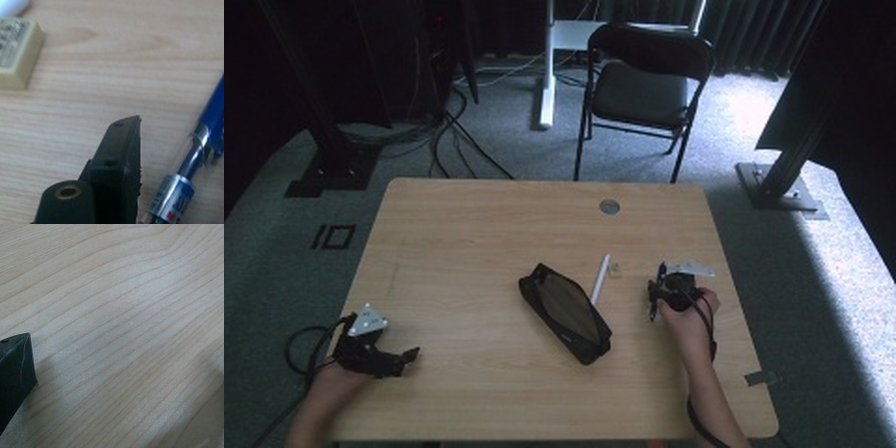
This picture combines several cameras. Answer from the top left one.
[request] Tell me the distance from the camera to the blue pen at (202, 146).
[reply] 4.3 inches or so.
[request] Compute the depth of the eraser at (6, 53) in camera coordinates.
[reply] The depth is 5.6 inches.
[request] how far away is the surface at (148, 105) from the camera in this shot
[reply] 5.1 inches.
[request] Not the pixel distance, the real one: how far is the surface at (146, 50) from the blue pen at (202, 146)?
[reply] That's roughly 2.3 inches.
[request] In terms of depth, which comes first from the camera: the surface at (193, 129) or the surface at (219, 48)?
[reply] Looks like the surface at (193, 129).
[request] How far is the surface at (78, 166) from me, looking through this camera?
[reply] Roughly 4.7 inches from the viewpoint.
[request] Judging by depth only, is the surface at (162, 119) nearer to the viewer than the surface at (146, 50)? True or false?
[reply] True
